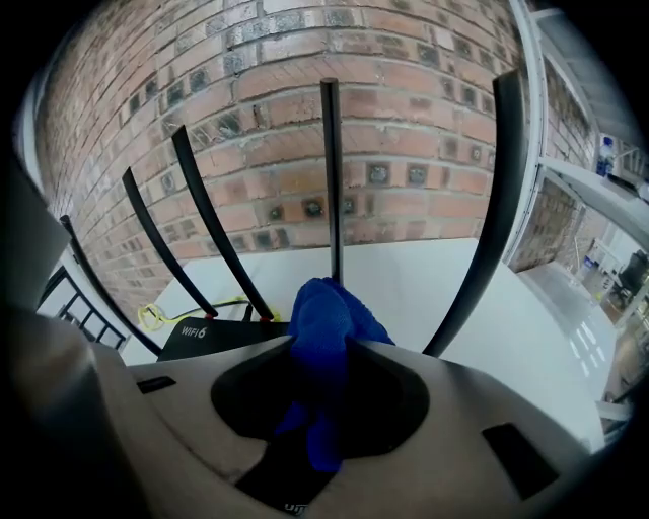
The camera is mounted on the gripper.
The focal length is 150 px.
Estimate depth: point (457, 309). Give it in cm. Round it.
6 cm
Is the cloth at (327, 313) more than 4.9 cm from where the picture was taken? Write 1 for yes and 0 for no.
1
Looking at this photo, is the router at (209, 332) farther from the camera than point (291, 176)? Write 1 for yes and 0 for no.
0
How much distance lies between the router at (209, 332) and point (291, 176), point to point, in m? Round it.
0.28 m
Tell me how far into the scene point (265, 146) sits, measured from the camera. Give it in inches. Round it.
9 in
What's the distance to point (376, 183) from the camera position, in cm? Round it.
27 cm
